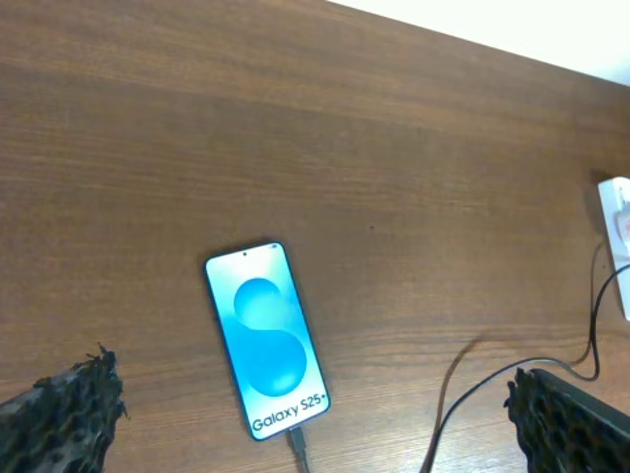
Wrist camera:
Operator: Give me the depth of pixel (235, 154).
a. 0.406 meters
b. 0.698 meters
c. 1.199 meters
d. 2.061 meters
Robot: a
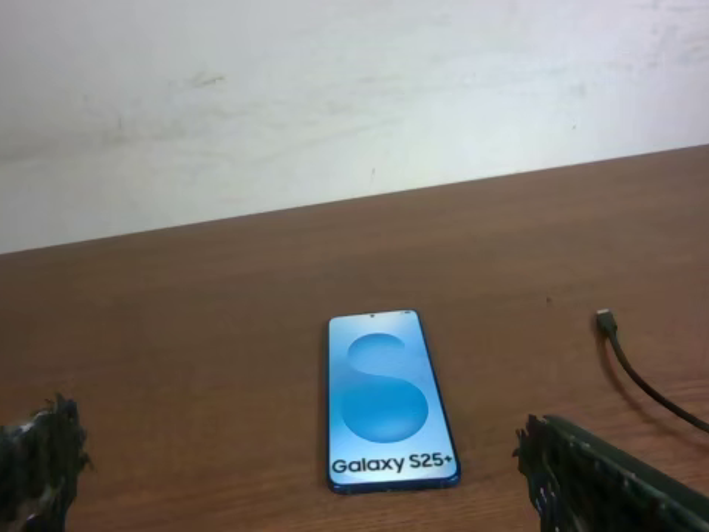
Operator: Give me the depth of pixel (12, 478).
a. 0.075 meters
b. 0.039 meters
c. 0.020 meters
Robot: a
